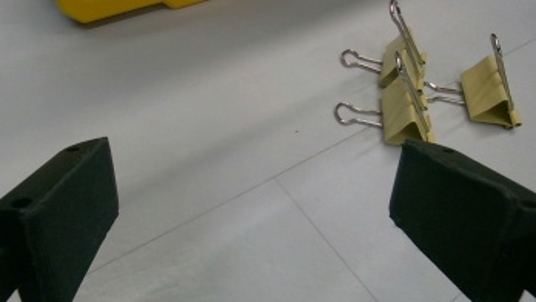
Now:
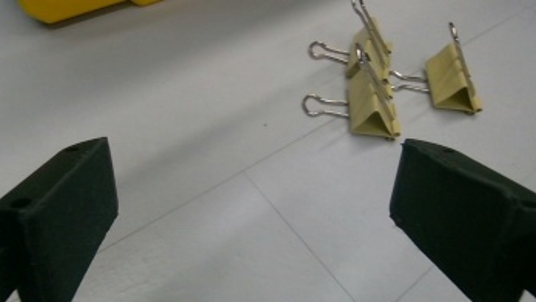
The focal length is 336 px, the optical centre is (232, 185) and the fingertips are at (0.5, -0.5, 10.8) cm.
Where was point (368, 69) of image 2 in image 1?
[406, 78]
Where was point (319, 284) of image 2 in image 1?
[352, 295]
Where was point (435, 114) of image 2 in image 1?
[471, 127]
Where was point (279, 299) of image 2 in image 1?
out of view
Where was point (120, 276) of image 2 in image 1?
[150, 278]
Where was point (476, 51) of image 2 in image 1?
[516, 65]
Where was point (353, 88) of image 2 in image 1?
[387, 97]
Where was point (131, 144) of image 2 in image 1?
[161, 145]
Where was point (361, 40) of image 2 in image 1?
[397, 49]
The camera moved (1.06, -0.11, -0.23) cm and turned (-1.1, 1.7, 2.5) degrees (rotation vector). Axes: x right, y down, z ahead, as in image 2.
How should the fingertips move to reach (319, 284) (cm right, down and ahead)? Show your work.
Same point in image 1: (352, 295)
Lens distortion: small
With the camera's turn undone = (352, 295) rotated by (1.1, -1.7, -2.5) degrees = (345, 282)
Shift in x = 345 - 319 = 26 px
Pixels from centre = 345 - 232 = 113 px
Depth = (focal length * move right - pixels from centre * move ahead) / shift = (336 * 1.06 - 113 * (-0.23)) / 26 = (356.16 - (-25.99)) / 26 = 382.15 / 26 = 14.7 cm
Right of the camera = (x - centre x) * depth / focal length = (319 - 232) * 14.7 / 336 = 3.8 cm
Down from the camera = (y - centre y) * depth / focal length = (284 - 185) * 14.7 / 336 = 4.3 cm
Offset = (right, down, depth) - fingertips = (3.8, 4.3, 14.7) - (0.5, -0.5, 10.8) = (3.3, 4.8, 3.9) cm
If I closed now, would that point be between the fingertips? no
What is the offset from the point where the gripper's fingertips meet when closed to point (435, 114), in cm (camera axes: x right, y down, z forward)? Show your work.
Same point in image 1: (471, 127)
Lens distortion: small
With the camera's turn undone = (471, 127) rotated by (1.1, -1.7, -2.5) degrees = (454, 112)
Shift in x = 454 - 435 = 19 px
Pixels from centre = 454 - 232 = 222 px
Depth = (focal length * move right - pixels from centre * move ahead) / shift = (336 * 1.06 - 222 * (-0.23)) / 19 = (356.16 - (-51.06)) / 19 = 407.22 / 19 = 21.4 cm
Right of the camera = (x - centre x) * depth / focal length = (435 - 232) * 21.4 / 336 = 12.9 cm
Down from the camera = (y - centre y) * depth / focal length = (114 - 185) * 21.4 / 336 = -4.5 cm
Offset = (right, down, depth) - fingertips = (12.9, -4.5, 21.4) - (0.5, -0.5, 10.8) = (12.4, -4.0, 10.6) cm
If I closed now, would that point be between the fingertips? no
